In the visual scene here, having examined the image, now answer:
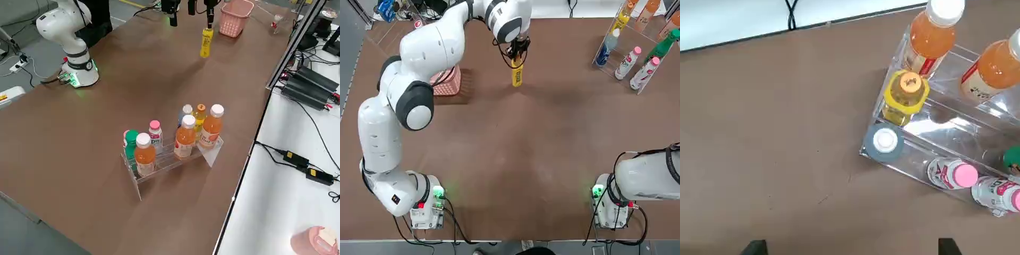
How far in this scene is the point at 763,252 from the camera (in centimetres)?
13.7

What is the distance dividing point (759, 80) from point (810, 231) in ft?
1.255

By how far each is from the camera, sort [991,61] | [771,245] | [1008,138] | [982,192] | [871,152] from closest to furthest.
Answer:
1. [991,61]
2. [871,152]
3. [982,192]
4. [1008,138]
5. [771,245]

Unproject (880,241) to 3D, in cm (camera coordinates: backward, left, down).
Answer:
(-65.8, -7.1, 26.4)

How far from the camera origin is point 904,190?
66.7 cm

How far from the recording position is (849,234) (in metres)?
0.666

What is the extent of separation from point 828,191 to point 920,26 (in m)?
0.441

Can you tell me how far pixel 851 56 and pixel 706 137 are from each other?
0.400 meters

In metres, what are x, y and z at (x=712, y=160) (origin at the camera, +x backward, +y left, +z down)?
(-0.716, 0.328, 0.078)

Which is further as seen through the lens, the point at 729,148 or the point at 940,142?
the point at 729,148

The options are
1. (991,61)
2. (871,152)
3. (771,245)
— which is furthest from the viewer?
(771,245)

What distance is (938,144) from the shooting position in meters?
0.647

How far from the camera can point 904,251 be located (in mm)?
650

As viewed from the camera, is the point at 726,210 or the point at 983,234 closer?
the point at 983,234

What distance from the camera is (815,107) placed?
709mm

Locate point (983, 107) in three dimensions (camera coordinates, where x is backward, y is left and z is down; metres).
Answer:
(-0.486, -0.229, -0.034)

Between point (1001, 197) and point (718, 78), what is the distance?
0.684 metres

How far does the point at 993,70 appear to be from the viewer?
36.2cm

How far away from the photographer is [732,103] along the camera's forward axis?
2.392 ft

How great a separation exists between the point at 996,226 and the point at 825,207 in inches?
15.67

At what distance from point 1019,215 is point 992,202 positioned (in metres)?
0.160

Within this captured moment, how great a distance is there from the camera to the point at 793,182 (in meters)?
0.692

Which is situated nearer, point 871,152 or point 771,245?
point 871,152
